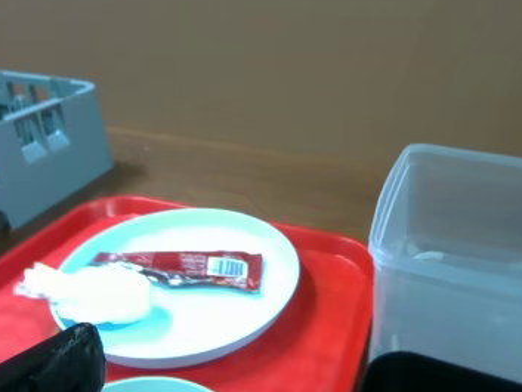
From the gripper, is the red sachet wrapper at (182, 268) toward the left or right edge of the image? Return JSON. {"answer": "left"}
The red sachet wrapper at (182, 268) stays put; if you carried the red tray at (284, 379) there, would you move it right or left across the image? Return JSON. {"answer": "left"}
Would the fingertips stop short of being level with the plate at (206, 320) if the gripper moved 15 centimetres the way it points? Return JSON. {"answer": true}
